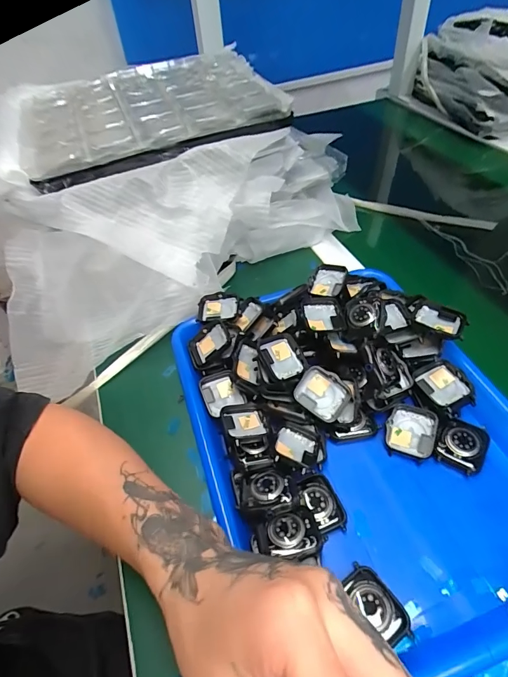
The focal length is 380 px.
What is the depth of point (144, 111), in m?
0.501
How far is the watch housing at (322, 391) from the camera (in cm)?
33.2
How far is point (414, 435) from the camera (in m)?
0.321
